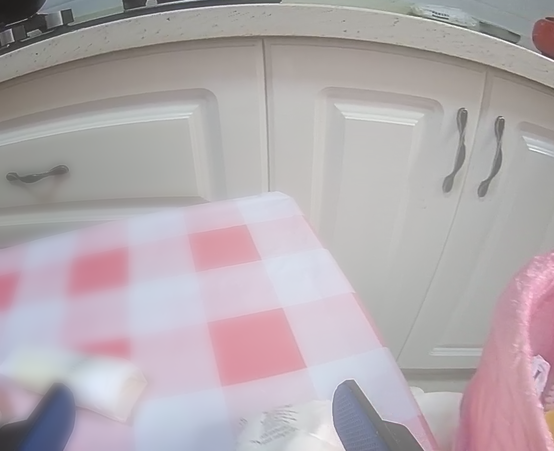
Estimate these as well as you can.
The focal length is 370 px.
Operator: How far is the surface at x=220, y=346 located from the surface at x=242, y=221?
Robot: 0.150 metres
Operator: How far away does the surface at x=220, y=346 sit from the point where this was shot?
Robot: 0.238 metres
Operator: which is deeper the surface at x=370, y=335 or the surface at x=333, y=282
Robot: the surface at x=333, y=282
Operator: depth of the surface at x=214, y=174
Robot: 0.518 metres
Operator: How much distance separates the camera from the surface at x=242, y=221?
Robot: 0.361 metres
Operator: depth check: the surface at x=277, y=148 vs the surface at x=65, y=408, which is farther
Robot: the surface at x=277, y=148
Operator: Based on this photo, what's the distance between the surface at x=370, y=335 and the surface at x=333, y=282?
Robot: 0.059 metres
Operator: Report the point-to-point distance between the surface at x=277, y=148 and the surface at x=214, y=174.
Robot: 0.099 metres
